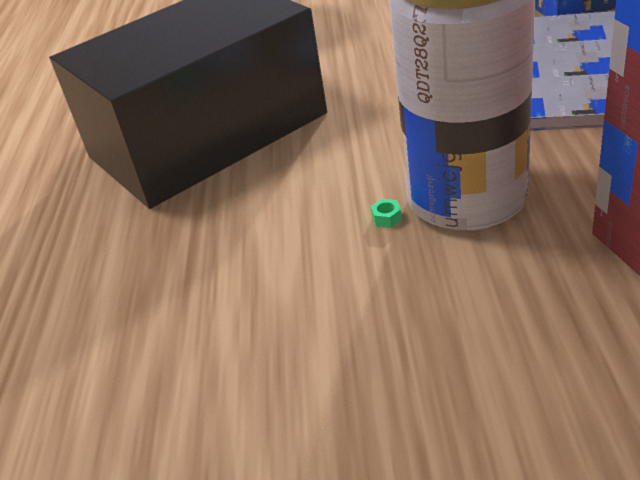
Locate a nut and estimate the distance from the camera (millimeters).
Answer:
(386, 213), 451 millimeters

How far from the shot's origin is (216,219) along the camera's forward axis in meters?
0.484

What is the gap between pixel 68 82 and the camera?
505 mm

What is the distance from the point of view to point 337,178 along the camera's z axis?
1.639 ft

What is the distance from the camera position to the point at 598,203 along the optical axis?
1.338 feet

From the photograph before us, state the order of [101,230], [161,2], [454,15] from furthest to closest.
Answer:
[161,2], [101,230], [454,15]

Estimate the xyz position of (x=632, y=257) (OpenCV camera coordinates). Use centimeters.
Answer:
(15.9, 0.9, 39.5)

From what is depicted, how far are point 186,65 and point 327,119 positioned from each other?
0.123 meters

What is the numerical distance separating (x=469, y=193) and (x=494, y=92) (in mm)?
60

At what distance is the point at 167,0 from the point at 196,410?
52.7 centimetres

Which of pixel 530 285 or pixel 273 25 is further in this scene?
pixel 273 25

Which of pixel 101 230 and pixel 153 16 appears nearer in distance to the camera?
pixel 101 230

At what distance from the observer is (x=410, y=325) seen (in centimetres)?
39.2

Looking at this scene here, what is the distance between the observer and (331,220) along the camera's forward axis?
0.467 meters

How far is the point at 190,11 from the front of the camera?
1.759 ft

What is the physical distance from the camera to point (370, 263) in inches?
17.03

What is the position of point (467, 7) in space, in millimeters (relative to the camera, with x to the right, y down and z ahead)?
(67, -106, 355)

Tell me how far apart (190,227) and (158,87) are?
8.7 cm
